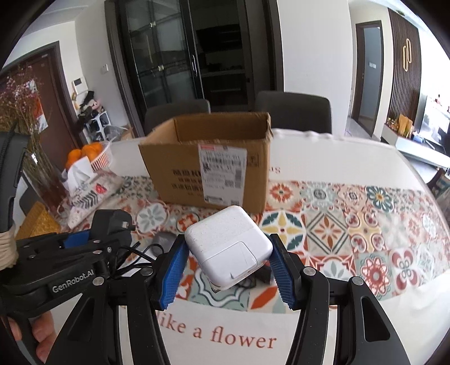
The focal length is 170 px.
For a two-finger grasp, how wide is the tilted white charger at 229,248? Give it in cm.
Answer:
4.2 cm
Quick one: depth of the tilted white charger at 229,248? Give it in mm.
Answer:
96 mm
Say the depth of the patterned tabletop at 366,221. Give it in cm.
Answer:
27.9 cm
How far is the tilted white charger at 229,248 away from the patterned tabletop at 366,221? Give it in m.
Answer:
0.347 m
